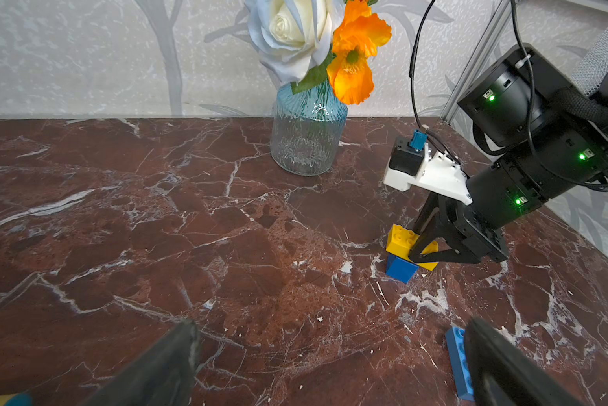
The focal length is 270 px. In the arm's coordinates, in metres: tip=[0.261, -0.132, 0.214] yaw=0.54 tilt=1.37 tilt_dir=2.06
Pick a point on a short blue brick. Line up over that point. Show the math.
Short blue brick: pixel (400, 268)
Where the gripper would land: below the picture
Error right in the picture ≈ 0.146 m
Error up in the picture ≈ 0.169 m
Picture right, in the arm's axes = (cos(yaw), sin(yaw)) = (cos(0.54), sin(0.54)) = (0.858, 0.514)
Picture up, in the arm's axes = (-sin(yaw), cos(yaw)) = (-0.514, 0.858)
Move = error right · picture right + error up · picture up = 0.146 · (0.858, 0.514) + 0.169 · (-0.514, 0.858) = (0.038, 0.220) m
Target = tip + move = (0.261, -0.132) + (0.038, 0.220) = (0.299, 0.088) m
Length of the move = √(0.038² + 0.220²) = 0.223 m
Lined up before the move (within 0.02 m)? 0.223 ≥ 0.02, so no
